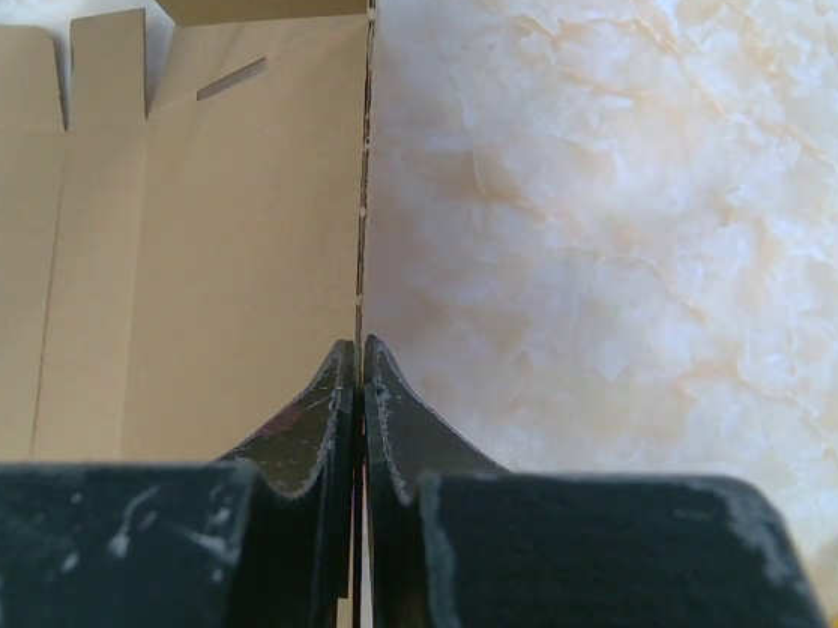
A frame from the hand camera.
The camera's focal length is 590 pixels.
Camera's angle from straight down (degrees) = 2
